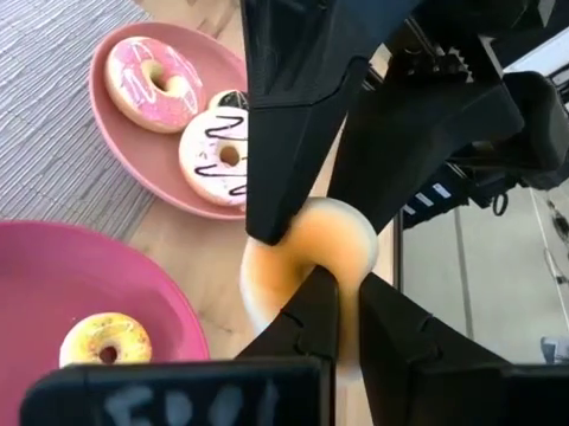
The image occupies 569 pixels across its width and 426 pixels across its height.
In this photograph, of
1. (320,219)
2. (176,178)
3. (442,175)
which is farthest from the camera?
(442,175)

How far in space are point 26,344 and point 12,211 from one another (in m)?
0.094

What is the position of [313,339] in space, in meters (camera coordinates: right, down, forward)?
(0.005, 0.022, 0.065)

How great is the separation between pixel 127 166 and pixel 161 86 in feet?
0.298

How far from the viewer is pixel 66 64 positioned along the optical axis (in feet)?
1.185

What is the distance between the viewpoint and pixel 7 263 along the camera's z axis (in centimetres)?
25.7

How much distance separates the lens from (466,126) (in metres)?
0.132

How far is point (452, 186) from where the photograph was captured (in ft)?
2.436

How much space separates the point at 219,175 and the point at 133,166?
0.216ft

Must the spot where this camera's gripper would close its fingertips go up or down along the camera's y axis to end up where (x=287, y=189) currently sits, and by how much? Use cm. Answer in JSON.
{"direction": "up", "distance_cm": 2.7}

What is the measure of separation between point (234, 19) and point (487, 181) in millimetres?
532

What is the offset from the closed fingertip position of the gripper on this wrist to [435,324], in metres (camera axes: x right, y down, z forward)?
(0.010, 0.001, -0.038)

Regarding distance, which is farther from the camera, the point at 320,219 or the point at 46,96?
the point at 46,96

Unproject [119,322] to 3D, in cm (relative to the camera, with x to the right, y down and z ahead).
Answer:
(-10.6, 7.1, 25.4)

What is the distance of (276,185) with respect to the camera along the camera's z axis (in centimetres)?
11.0

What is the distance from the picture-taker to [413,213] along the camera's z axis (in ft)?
2.756

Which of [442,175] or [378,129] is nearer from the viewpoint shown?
[378,129]

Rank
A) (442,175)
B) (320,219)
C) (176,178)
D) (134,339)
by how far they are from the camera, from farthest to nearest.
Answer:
(442,175), (176,178), (134,339), (320,219)

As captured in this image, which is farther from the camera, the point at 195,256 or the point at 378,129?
the point at 195,256

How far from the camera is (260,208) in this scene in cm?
11.5

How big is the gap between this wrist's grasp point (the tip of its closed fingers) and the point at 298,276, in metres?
0.015

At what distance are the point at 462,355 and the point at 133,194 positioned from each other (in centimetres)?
32.8

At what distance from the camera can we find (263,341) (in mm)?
65

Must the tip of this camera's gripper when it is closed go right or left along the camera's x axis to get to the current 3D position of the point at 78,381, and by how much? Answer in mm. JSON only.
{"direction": "left", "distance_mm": 38}

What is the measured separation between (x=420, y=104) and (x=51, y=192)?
0.933 feet

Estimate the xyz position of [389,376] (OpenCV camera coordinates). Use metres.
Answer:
(0.019, 0.030, 0.069)

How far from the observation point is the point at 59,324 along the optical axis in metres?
0.269
